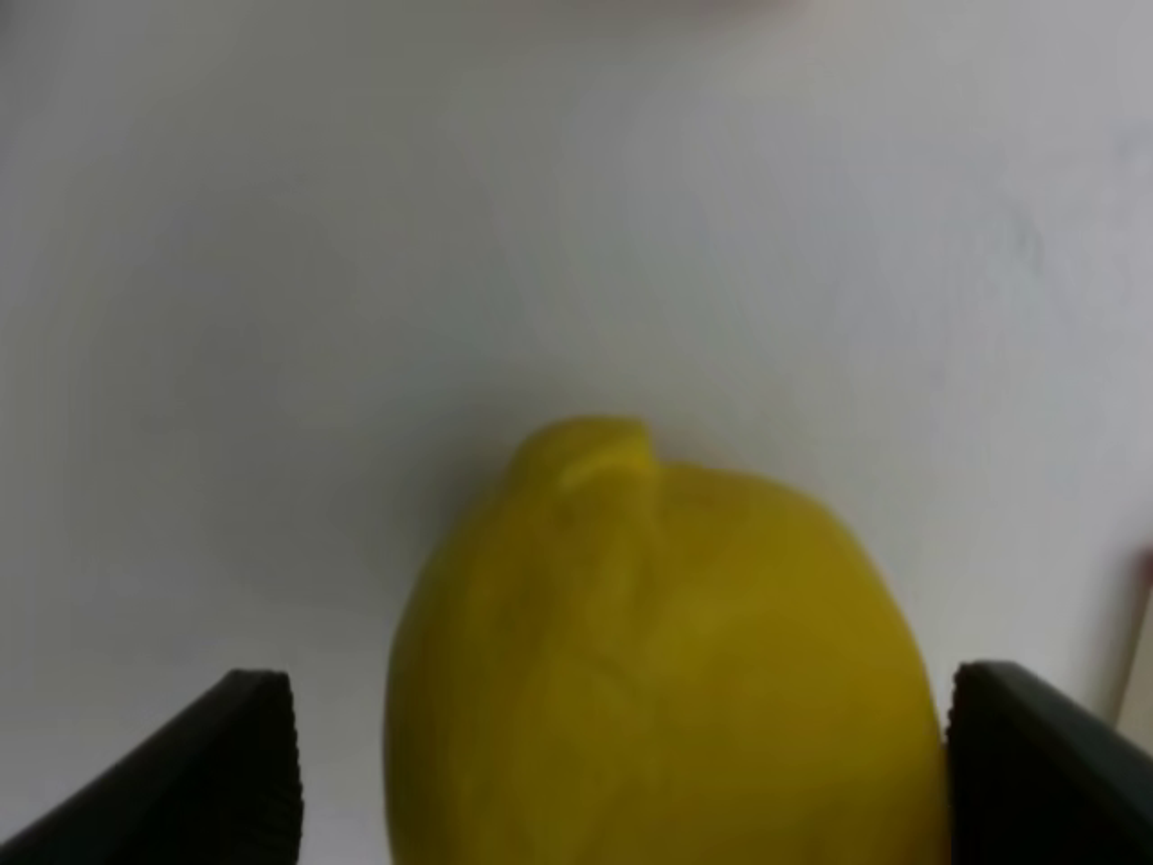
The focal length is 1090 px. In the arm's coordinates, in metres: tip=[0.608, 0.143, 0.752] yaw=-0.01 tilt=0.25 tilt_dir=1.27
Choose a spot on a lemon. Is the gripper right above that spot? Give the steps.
Lemon: pixel (667, 669)
Spot straight below the gripper: (616, 705)
Gap right in the picture ≈ 0.001 m
Gap up in the picture ≈ 0.015 m
Picture right, in the arm's axes = (cos(yaw), sin(yaw)) = (cos(-0.01), sin(-0.01)) = (1.000, -0.010)
Picture up, in the arm's axes = (-sin(yaw), cos(yaw)) = (0.010, 1.000)
Move = gap right × picture right + gap up × picture up = 0.001 × (1.000, -0.010) + 0.015 × (0.010, 1.000) = (0.001, 0.015) m
Goal = tip + move = (0.608, 0.143) + (0.001, 0.015) = (0.609, 0.158) m
Distance to move = √(0.001² + 0.015²) = 0.015 m
Lined up (within 0.02 m)? 0.015 < 0.02, so yes
